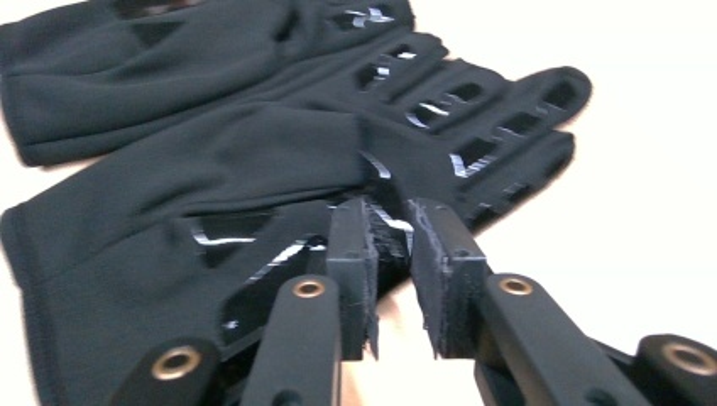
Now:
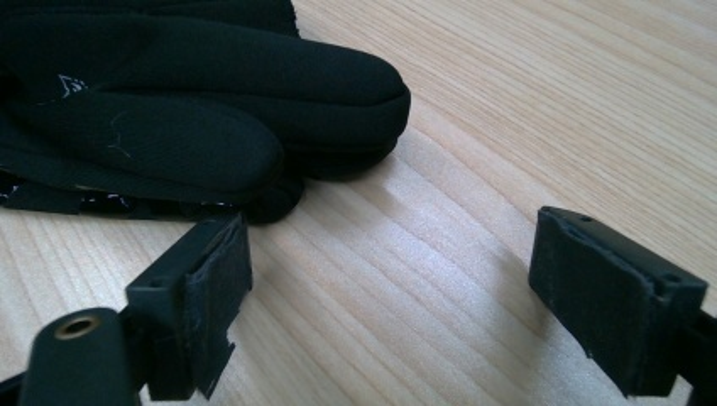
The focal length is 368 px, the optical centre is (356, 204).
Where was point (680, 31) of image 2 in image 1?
out of view
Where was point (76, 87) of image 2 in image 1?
moved
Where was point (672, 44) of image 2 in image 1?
out of view
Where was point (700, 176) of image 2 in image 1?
out of view
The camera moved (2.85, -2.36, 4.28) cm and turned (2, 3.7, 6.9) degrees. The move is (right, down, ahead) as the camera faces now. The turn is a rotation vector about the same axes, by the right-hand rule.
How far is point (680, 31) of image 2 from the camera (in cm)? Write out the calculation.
Same point in image 1: out of view, so can't triangulate
Depth ≈ 15.5 cm
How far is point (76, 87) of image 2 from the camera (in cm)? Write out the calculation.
Same point in image 1: it moved, so can't triangulate
Depth ≈ 9.8 cm
